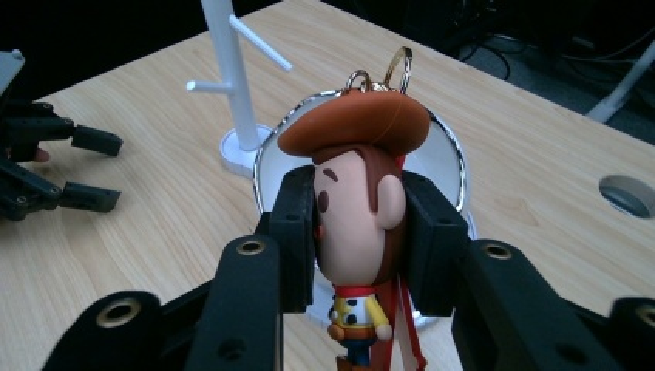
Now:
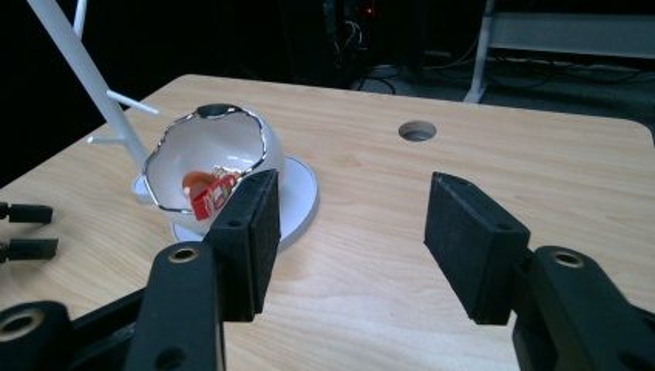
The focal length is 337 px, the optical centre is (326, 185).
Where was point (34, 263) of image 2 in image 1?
[88, 213]
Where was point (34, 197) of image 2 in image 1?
[105, 110]
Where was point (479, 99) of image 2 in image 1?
[612, 115]
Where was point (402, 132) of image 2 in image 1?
[600, 186]
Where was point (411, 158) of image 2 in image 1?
[621, 243]
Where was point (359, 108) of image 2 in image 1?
[538, 125]
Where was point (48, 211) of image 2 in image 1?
[118, 142]
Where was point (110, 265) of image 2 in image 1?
[174, 253]
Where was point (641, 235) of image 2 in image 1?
out of view
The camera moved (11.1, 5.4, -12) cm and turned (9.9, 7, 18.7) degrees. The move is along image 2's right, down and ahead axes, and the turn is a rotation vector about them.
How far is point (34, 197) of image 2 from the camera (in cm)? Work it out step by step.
In image 1: (105, 110)
Lens distortion: small
With the camera's turn undone = (105, 110) rotated by (-9.9, -7, -18.7) degrees = (38, 252)
Shift in y = 252 - 197 = 55 px
Pixels from centre = 252 - 185 = 67 px
Depth = (focal length * move down - pixels from centre * move ahead) / shift = (337 * 5.4 - 67 * (-12)) / 55 = (1819.8 - (-804)) / 55 = 2623.8 / 55 = 47.7 cm
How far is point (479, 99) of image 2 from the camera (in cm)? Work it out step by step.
In image 1: (612, 115)
Lens distortion: small
With the camera's turn undone = (612, 115) rotated by (-9.9, -7, -18.7) degrees = (516, 106)
Shift in x = 516 - 479 = 37 px
Pixels from centre = 516 - 326 = 190 px
Depth = (focal length * move right - pixels from centre * move ahead) / shift = (337 * 11.1 - 190 * (-12)) / 37 = (3740.7 - (-2280)) / 37 = 6020.7 / 37 = 162.7 cm
